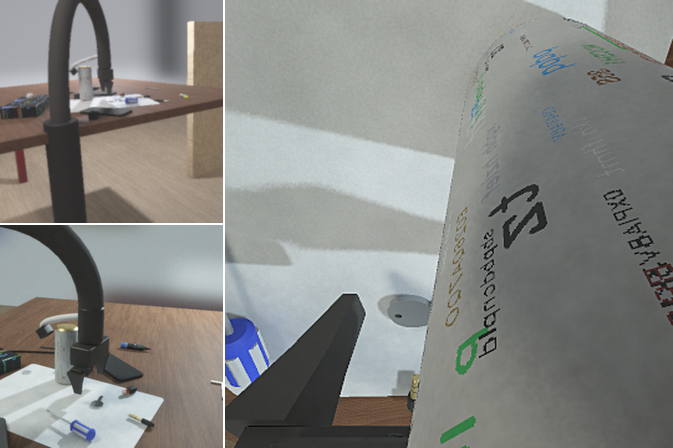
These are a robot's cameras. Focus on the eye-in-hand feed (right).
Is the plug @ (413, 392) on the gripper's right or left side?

left

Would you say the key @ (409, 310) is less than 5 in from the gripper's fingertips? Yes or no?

yes

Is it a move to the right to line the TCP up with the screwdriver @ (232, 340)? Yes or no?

no

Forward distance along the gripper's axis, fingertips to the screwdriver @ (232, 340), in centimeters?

0.5 cm

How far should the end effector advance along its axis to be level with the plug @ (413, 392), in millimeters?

16 mm

